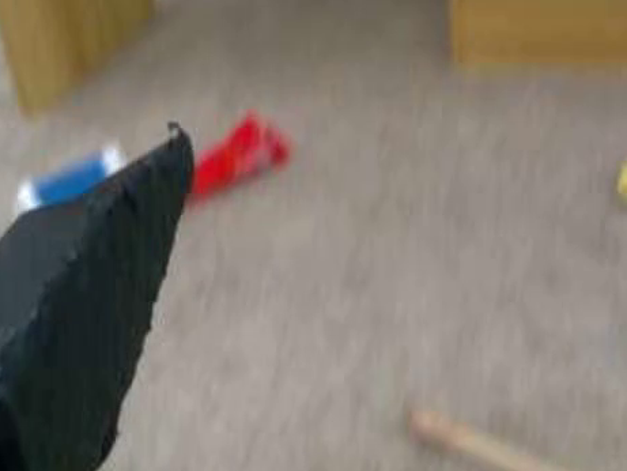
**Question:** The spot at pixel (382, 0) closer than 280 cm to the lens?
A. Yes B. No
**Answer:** A

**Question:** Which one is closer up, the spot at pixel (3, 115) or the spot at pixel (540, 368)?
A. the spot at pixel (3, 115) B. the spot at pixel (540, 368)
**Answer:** B

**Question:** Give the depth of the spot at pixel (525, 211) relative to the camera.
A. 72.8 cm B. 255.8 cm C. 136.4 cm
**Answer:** A

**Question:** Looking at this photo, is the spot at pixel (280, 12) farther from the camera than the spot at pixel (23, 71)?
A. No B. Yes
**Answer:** B

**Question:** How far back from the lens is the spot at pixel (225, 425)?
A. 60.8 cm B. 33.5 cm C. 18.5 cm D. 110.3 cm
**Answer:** A

